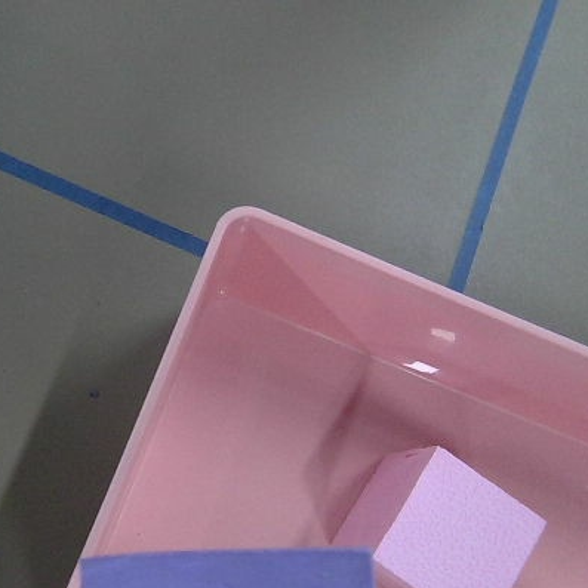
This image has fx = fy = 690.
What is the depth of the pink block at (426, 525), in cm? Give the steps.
Actual size ≈ 8.2 cm
Endpoints: (367, 486), (512, 583)
Apparent size = √((512 - 367)² + (583 - 486)²) = 174 px
Distance from the camera = focal length × actual size / apparent size = 690 × 8.2 / 174 = 32.5 cm
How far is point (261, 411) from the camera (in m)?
0.375
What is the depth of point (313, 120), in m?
0.408
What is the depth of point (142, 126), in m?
0.398
